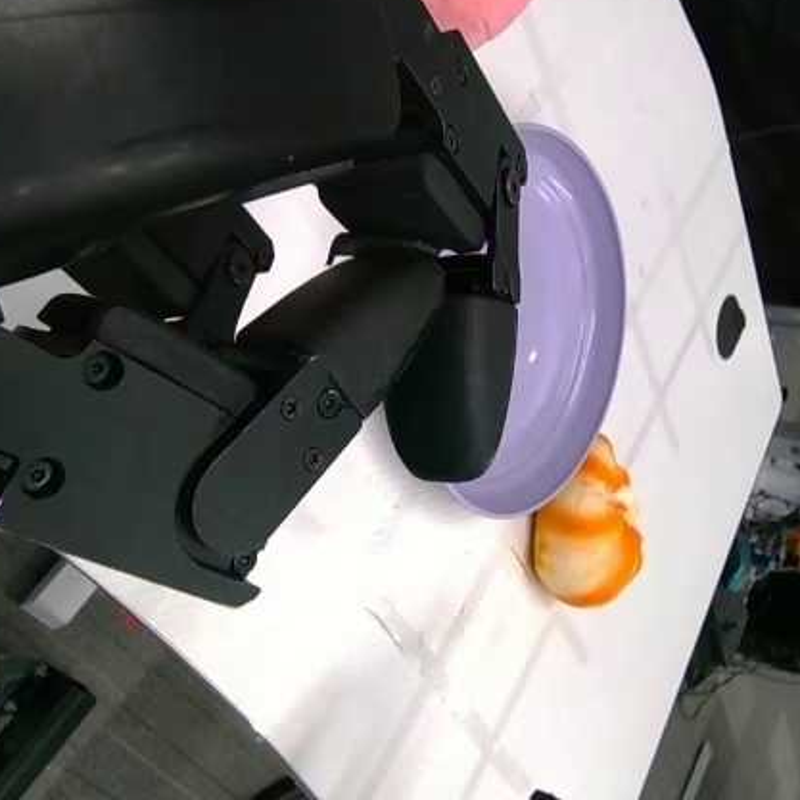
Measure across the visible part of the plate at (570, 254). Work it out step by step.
Real span ≈ 20.2 cm
Edge pixels: (517, 515), (585, 157)
Span in pixels = √((585 - 517)² + (515 - 157)²) = 364 px
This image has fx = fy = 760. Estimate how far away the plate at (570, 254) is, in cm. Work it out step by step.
Depth = focal length × real span / span in pixels = 760 × 20.2 / 364 = 42.2 cm
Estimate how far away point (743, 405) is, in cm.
76.4
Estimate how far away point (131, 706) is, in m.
1.106
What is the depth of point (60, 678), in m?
0.962
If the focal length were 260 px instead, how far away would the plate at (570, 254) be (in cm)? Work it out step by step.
Depth = focal length × real span / span in pixels = 260 × 20.2 / 364 = 14.4 cm
